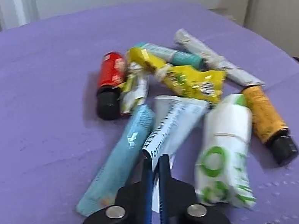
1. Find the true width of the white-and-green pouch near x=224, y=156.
0.032 metres
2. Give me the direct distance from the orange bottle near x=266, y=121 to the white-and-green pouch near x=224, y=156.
0.055 metres
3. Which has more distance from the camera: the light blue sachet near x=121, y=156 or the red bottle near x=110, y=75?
the red bottle
